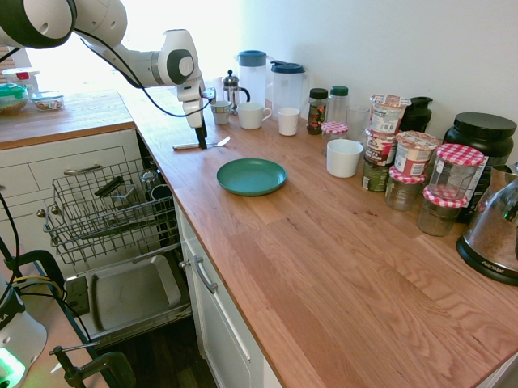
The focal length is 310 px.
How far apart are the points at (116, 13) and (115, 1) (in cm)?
2.1
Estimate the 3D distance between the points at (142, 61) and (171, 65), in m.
0.09
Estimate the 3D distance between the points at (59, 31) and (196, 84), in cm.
47.0
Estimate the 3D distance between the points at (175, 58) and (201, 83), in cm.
13.5
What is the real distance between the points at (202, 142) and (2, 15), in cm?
61.3
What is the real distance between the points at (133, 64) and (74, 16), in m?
0.35
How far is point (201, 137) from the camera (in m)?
0.99
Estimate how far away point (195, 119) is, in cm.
90.6
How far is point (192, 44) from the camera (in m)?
0.87
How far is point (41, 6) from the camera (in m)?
0.42
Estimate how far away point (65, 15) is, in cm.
45.4
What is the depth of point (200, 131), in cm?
97.1
